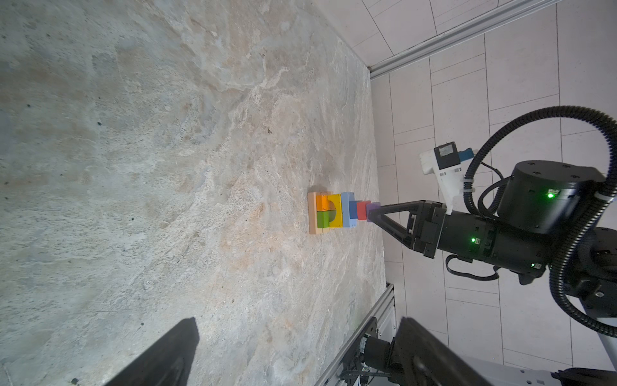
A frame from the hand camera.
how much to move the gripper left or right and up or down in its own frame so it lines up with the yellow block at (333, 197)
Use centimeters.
In the end effector's frame, pointing the fingers straight at the yellow block at (333, 197) calls for a shift of 7.2 centimeters right and 8.3 centimeters down.
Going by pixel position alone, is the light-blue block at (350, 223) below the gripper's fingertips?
No.
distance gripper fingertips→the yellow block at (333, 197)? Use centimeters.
It measures 32.8 centimeters.
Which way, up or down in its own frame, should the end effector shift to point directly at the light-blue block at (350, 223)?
In the end effector's frame, pointing straight at the light-blue block at (350, 223) requires the gripper to move down.
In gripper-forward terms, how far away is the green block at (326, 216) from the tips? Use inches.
The green block at (326, 216): 11.6 inches.
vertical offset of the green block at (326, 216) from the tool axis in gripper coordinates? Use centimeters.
The up/down offset of the green block at (326, 216) from the tool axis, in the gripper's frame, is 11.3 centimeters down.
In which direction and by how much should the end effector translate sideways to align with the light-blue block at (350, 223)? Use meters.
Roughly 0.100 meters right for the light-blue block at (350, 223).
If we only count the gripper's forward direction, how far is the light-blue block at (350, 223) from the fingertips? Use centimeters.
Close to 27.4 centimeters.
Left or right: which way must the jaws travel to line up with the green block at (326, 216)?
Right, I think.
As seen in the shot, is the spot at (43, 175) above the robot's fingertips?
Yes.
